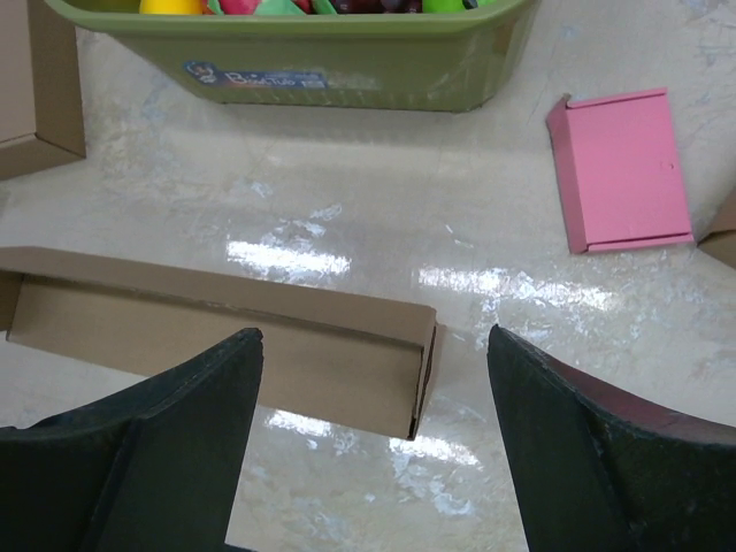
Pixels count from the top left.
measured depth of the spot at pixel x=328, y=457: 0.416 m.
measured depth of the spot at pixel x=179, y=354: 0.255 m.
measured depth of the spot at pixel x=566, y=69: 0.411 m.
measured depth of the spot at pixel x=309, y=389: 0.241 m.
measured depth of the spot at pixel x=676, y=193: 0.361 m.
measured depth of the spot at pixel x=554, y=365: 0.108 m.
